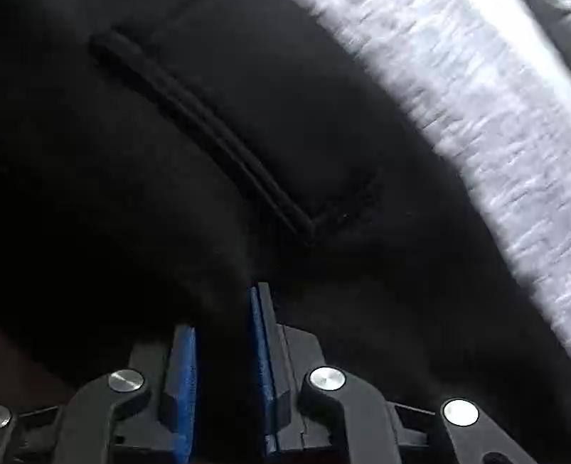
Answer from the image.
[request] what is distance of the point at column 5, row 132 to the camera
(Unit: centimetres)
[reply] 9.2 cm
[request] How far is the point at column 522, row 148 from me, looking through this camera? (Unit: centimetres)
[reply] 42.7 cm
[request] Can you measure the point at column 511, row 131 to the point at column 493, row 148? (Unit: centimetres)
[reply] 7.3 cm
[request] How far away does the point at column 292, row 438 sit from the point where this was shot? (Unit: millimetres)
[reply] 67 mm
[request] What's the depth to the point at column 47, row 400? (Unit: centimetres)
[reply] 12.5 cm
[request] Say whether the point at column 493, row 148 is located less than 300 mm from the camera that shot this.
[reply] no
